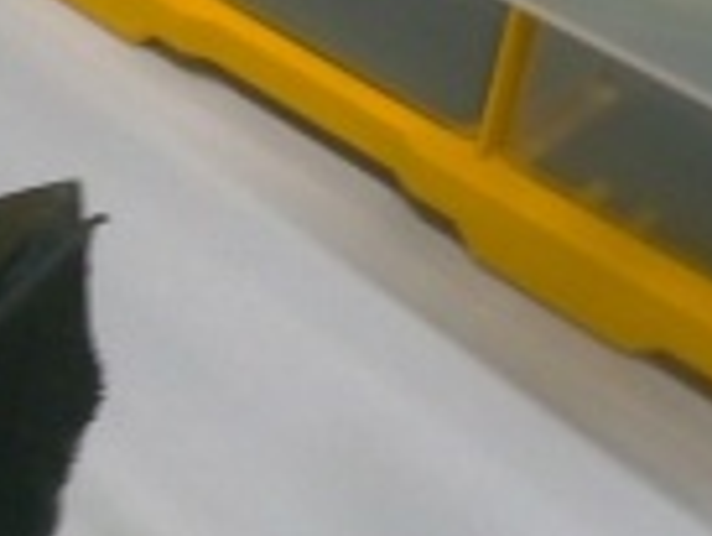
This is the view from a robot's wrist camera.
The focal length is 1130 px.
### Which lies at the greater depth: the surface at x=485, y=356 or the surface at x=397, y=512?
the surface at x=485, y=356

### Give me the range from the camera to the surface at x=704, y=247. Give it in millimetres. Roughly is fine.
276 mm

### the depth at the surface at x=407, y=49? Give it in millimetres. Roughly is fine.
313 mm

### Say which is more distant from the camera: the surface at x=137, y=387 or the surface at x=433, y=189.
the surface at x=433, y=189

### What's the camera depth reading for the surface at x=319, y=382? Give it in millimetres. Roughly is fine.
269 mm

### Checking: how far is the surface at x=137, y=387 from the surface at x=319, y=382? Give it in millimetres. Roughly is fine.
42 mm

